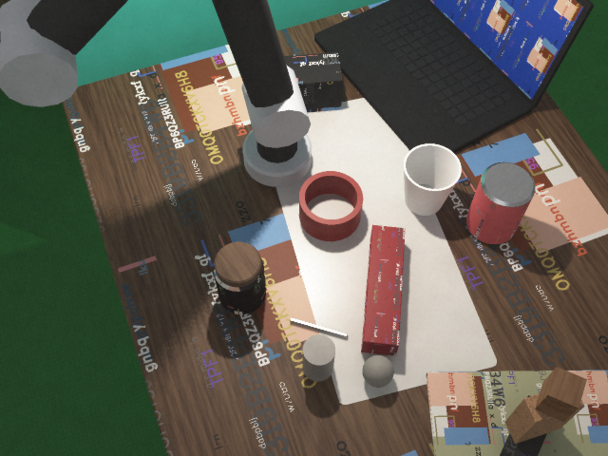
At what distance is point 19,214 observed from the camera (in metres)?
2.087

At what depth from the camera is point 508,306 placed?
1027 millimetres

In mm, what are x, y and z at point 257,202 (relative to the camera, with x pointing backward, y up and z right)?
(-1113, 38, -70)

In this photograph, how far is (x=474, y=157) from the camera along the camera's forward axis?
115.9 cm

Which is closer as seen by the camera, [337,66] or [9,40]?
[9,40]

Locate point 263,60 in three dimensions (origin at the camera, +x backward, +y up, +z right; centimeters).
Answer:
(-91.6, 20.9, -5.0)

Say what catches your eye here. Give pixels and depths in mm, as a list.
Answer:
- cup [431, 175]: 1109 mm

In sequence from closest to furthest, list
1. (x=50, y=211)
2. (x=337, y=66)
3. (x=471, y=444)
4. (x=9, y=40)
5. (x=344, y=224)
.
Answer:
(x=9, y=40)
(x=471, y=444)
(x=344, y=224)
(x=337, y=66)
(x=50, y=211)

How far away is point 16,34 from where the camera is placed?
76.1 centimetres

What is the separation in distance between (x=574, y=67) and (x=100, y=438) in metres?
1.817

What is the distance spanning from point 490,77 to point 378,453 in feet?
2.144

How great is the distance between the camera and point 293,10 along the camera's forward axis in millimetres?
1428

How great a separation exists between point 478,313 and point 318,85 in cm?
42.5

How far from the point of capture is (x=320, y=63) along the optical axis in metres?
1.163

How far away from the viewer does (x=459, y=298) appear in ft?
3.387

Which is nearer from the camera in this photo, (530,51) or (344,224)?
(344,224)

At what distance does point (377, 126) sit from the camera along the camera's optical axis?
1.189 meters

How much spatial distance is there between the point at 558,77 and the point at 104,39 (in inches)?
62.37
